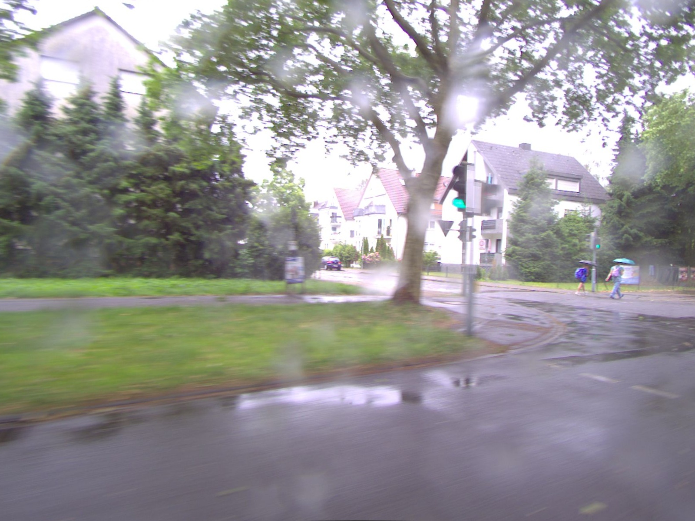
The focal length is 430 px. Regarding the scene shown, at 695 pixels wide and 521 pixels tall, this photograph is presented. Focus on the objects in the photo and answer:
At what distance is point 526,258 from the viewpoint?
3192 cm

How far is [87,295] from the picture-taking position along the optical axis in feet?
36.9

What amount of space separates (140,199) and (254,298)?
14548 mm

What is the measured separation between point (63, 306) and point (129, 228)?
14197mm

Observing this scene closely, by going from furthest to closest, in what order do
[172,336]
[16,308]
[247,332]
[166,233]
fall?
[166,233]
[16,308]
[247,332]
[172,336]

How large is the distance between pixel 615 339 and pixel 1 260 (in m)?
23.1

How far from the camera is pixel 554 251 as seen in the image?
1268 inches

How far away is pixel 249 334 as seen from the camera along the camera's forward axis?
6834 millimetres

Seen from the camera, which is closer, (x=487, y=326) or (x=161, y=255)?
(x=487, y=326)

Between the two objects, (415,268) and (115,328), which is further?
(415,268)

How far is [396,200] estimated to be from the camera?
53.6 meters

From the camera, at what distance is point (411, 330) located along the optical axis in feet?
23.8

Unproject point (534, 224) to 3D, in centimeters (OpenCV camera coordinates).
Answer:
(1422, -262, 3208)

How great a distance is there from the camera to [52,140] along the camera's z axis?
20200 mm

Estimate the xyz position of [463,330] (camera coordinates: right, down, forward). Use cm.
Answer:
(207, 119, 754)

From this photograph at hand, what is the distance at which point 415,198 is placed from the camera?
10803 millimetres

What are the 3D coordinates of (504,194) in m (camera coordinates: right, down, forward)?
(13.26, -5.33, 35.60)

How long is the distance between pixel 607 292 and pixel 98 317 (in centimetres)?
2001

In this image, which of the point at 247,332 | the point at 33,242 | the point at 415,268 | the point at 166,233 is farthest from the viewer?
the point at 166,233

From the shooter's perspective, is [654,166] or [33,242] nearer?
[33,242]

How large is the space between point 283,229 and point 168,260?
614 centimetres

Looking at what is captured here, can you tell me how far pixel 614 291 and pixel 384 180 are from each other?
128 feet

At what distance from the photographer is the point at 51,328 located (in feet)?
21.5
